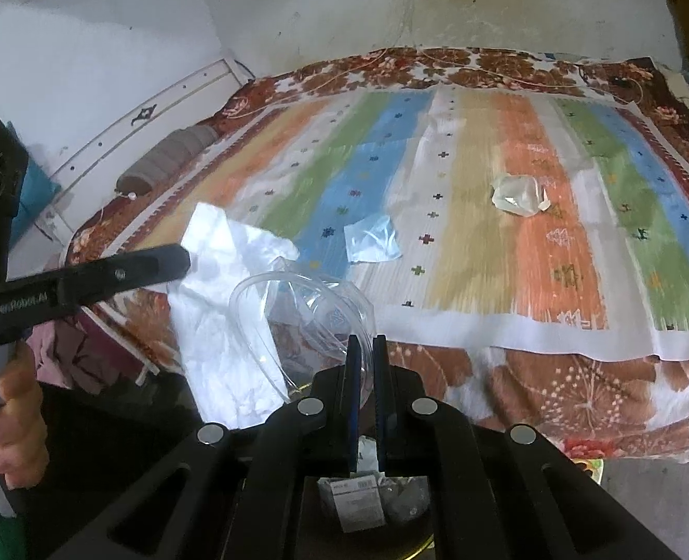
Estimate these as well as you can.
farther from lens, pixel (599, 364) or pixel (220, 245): pixel (599, 364)
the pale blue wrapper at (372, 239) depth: 39.7 centimetres
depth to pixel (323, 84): 108.9 centimetres
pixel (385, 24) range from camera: 98.6 centimetres
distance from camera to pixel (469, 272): 35.6 centimetres
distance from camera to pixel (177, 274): 14.9 centimetres
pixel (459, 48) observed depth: 93.9 centimetres
